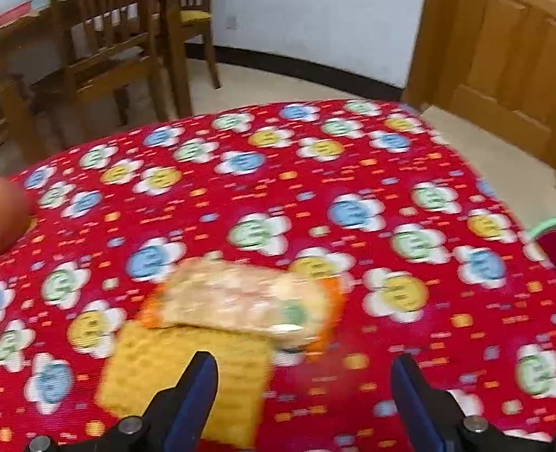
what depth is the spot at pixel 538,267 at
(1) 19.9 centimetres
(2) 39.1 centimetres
1
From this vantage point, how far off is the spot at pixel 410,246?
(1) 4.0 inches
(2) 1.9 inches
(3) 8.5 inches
3
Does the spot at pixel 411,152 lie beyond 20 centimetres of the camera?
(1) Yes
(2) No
1
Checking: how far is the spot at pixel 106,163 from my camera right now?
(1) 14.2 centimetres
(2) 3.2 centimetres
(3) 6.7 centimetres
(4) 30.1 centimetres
4
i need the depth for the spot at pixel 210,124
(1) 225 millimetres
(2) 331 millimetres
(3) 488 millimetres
2
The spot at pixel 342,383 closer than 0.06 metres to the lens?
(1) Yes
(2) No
2
